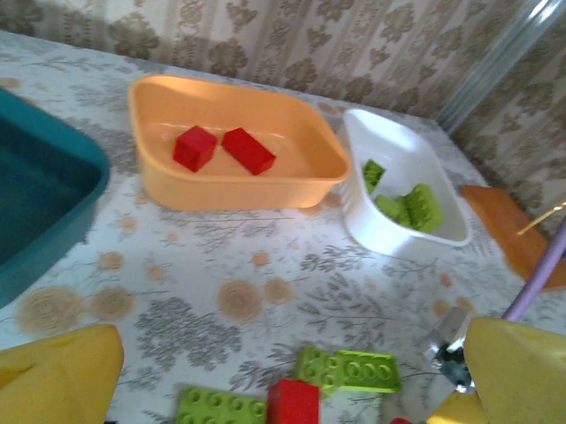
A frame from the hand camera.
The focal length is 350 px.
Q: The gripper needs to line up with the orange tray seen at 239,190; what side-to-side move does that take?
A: 4.9 cm left, roughly.
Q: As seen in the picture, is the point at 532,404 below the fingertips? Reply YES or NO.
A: YES.
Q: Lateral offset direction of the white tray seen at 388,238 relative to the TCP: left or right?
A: Right!
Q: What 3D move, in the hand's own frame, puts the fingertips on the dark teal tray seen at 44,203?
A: Shift 21.3 cm left, 5.1 cm down and 20.0 cm forward.
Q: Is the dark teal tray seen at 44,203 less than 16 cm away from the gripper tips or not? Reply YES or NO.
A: NO
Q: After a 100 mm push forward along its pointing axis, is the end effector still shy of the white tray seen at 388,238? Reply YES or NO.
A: YES
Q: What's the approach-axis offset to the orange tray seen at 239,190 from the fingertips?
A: The orange tray seen at 239,190: 24.7 cm.
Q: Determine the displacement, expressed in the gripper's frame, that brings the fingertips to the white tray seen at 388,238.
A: Measured from the fingertips in the gripper's own frame, the white tray seen at 388,238 lies 11.6 cm right, 12.9 cm down and 27.5 cm forward.
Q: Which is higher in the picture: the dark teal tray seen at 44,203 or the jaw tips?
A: The dark teal tray seen at 44,203 is higher in the picture.
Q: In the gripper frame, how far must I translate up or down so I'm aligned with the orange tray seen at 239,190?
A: The gripper's vertical error to the orange tray seen at 239,190, expressed in its own frame, is 5.7 cm down.
